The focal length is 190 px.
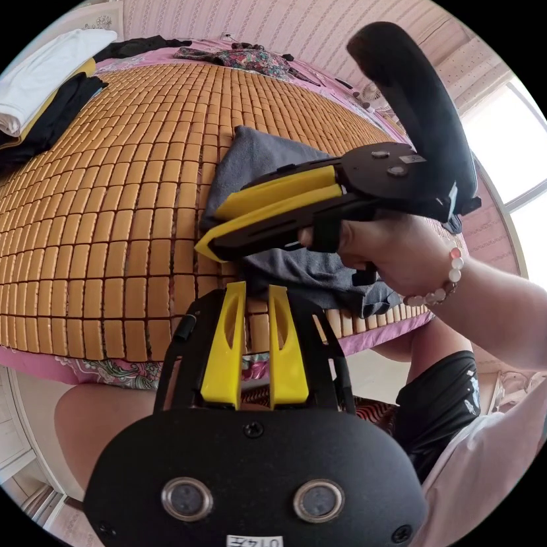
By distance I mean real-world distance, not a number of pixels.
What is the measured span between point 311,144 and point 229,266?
0.369 metres

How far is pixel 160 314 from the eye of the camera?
0.161 meters

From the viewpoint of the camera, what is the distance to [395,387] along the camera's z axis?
104.8 cm

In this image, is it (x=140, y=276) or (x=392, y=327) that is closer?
(x=140, y=276)

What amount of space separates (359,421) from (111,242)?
257mm

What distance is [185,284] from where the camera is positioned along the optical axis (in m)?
0.180

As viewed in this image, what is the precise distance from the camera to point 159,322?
0.158 meters

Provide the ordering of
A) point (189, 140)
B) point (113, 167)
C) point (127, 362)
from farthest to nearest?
point (189, 140)
point (113, 167)
point (127, 362)

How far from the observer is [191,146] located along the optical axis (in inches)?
9.29

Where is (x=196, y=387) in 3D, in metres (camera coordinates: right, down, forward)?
(-0.028, 0.043, 0.057)

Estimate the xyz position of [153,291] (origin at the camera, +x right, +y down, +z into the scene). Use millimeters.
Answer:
(-122, 17, 164)

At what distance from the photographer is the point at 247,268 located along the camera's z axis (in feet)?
0.682

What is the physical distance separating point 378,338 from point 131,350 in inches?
15.12

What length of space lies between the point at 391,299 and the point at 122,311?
38.1 cm

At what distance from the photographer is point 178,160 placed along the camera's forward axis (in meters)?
0.220

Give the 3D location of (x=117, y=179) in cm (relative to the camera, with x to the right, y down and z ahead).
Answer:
(-21.1, -13.4, 18.0)

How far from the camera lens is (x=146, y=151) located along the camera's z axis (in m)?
0.205

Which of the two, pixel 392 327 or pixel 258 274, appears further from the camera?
pixel 392 327

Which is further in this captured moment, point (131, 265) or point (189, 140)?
point (189, 140)

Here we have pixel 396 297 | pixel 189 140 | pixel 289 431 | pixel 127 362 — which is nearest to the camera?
pixel 289 431

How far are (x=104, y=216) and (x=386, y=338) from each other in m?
0.508

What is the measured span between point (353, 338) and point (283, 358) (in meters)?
0.230

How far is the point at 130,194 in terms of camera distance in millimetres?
183
